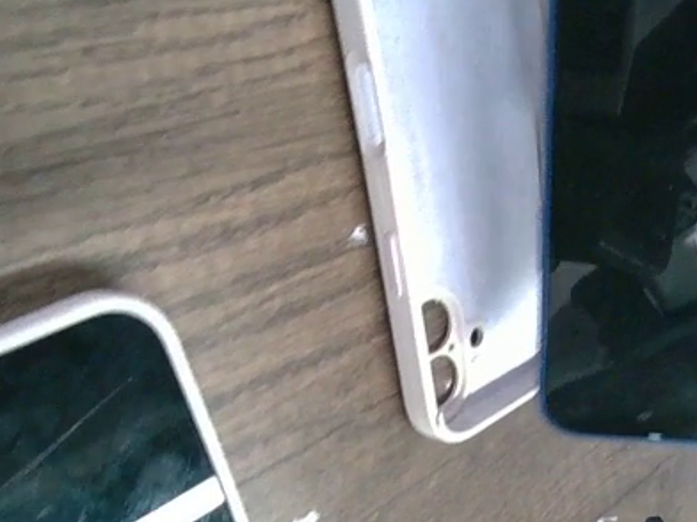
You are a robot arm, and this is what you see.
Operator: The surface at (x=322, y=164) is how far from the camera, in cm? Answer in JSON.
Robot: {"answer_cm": 18.0}
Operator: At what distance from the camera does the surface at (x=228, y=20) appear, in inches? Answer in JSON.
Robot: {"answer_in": 6.4}
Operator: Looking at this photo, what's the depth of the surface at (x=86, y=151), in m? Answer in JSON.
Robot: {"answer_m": 0.144}
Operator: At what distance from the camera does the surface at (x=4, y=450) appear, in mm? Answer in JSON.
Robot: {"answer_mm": 127}
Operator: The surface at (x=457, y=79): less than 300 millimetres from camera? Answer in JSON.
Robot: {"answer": true}
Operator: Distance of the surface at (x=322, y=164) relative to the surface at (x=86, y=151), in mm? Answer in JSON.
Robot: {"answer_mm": 58}
